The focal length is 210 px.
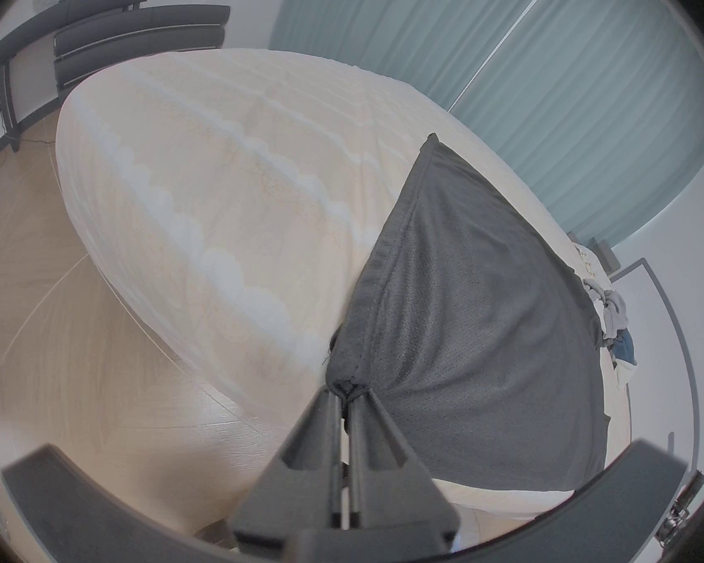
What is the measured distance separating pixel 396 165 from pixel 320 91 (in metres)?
0.184

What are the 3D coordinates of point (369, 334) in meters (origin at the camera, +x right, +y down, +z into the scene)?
(0.008, 0.024, 0.098)

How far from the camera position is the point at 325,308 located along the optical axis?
100 mm

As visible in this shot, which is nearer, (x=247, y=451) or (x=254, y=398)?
(x=254, y=398)

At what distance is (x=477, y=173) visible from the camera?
0.322 m

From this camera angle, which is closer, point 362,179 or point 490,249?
point 362,179

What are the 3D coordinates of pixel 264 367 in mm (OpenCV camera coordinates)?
(-41, 41, 92)

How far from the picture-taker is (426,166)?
8.99 inches

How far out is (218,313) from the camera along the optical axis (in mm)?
86

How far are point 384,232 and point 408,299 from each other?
4.7 centimetres

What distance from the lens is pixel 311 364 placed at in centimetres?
9.1

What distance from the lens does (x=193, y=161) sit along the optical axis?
99 mm

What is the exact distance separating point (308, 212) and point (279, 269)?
4.1 centimetres

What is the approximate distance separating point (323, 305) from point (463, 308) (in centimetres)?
10.3

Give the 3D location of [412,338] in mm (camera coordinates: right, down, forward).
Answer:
(33, 31, 113)

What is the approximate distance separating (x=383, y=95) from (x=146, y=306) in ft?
1.905

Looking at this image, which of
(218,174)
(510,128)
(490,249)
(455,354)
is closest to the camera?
(218,174)

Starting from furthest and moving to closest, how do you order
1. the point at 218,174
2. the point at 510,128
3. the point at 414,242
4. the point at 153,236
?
the point at 510,128
the point at 414,242
the point at 218,174
the point at 153,236

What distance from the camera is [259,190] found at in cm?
11.1

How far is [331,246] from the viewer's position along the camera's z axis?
0.381 feet

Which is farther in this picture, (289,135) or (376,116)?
(376,116)

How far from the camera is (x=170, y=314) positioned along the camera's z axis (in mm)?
95

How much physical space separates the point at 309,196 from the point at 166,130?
0.121 metres
